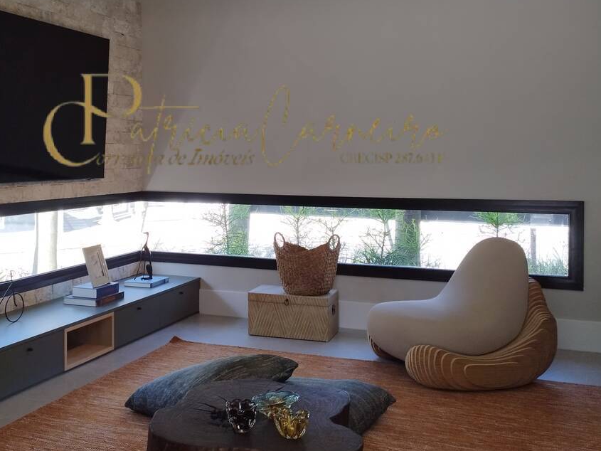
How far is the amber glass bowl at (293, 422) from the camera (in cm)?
265.1
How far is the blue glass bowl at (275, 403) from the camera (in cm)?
287.6
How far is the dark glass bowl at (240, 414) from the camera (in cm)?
271.1
